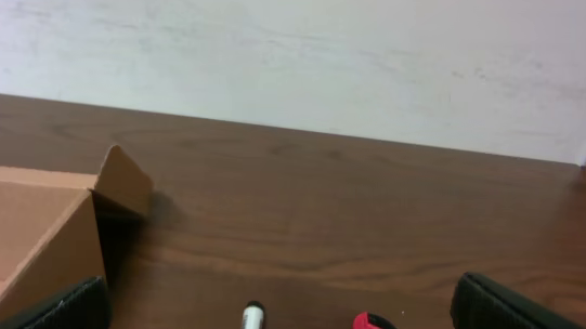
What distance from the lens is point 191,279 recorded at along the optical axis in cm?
30.4

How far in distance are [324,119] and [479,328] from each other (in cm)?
54.9

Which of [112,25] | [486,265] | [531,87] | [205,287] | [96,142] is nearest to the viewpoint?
[205,287]

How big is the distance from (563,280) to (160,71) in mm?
606

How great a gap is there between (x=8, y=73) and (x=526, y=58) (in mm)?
851

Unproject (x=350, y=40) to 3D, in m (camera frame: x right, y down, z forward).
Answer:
(0.088, -0.192, 0.556)

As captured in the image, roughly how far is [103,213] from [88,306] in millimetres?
269

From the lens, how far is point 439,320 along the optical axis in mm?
308

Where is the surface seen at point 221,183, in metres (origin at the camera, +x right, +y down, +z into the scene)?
(-0.092, 0.024, 0.447)

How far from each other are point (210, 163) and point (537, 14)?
52.9cm

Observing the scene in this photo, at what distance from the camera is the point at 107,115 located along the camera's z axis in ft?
1.88

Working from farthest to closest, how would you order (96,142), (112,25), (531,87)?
(531,87) → (112,25) → (96,142)

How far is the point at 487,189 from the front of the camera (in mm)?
535

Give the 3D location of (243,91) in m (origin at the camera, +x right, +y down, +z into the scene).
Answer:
(-0.085, -0.123, 0.592)

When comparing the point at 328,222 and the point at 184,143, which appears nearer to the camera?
the point at 328,222

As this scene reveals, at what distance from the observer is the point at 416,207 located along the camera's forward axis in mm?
464

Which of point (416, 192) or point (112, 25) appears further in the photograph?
point (112, 25)

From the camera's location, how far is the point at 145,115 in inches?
23.38

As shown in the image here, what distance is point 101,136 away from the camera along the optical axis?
0.51m

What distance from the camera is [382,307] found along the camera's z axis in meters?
0.31

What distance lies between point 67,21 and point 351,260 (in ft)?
1.81

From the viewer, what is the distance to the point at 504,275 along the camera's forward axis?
1.221ft

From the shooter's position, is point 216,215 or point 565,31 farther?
point 565,31
